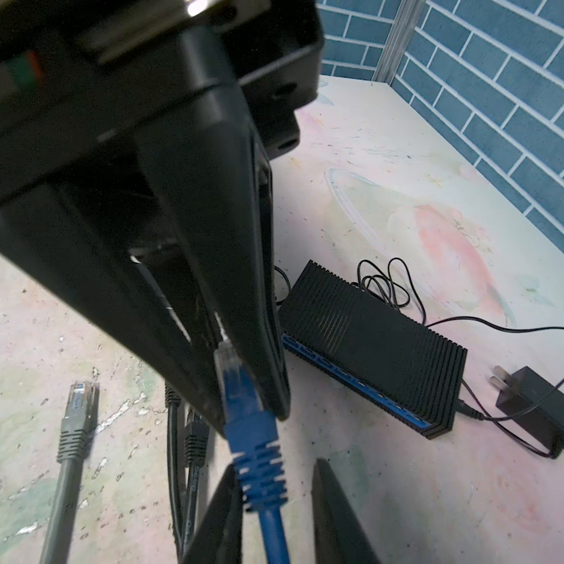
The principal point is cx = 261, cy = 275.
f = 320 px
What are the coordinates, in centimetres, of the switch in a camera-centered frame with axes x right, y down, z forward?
(7.4, 3.0, 24.3)
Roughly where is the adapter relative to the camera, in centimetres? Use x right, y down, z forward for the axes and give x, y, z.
(20.5, 8.5, 24.2)
